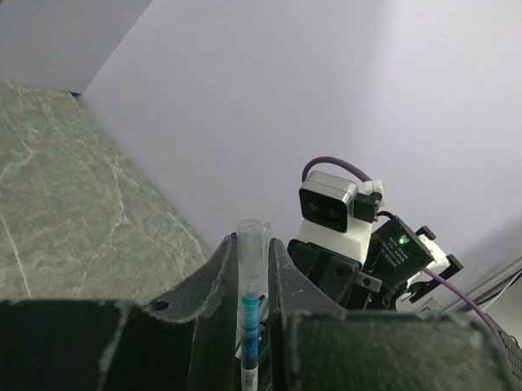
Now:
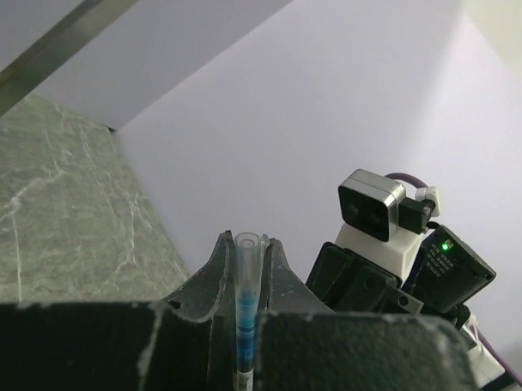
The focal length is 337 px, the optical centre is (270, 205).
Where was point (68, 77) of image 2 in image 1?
[8, 49]
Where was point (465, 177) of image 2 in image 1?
[438, 75]
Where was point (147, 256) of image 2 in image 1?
[139, 214]
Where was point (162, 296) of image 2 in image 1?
[161, 246]
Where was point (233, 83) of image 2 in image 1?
[185, 18]
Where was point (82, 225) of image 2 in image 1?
[67, 199]
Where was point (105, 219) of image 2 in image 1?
[88, 188]
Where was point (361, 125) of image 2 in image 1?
[324, 39]
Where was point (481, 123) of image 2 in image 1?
[451, 11]
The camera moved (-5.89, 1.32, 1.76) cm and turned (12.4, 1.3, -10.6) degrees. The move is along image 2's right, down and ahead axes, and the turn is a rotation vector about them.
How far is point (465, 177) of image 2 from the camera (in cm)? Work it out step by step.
In image 1: (438, 75)
Lens distortion: small
Without the rotation = (438, 75) rotated by (-12.4, -1.3, 10.6) degrees = (434, 184)
Shift in x = 434 - 465 = -31 px
Pixels from centre = 434 - 270 = 164 px
Depth = (focal length * move right - pixels from centre * move ahead) / shift = (337 * (-5.89) - 164 * 1.76) / (-31) = (-1984.93 - 288.64) / (-31) = -2273.57 / (-31) = 73.3 cm
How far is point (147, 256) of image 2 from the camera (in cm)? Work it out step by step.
In image 1: (139, 214)
Lens distortion: small
Without the rotation = (139, 214) rotated by (-12.4, -1.3, 10.6) degrees = (121, 262)
Shift in x = 121 - 147 = -26 px
Pixels from centre = 121 - 270 = -149 px
Depth = (focal length * move right - pixels from centre * move ahead) / shift = (337 * (-5.89) - (-149) * 1.76) / (-26) = (-1984.93 - (-262.24)) / (-26) = -1722.69 / (-26) = 66.3 cm
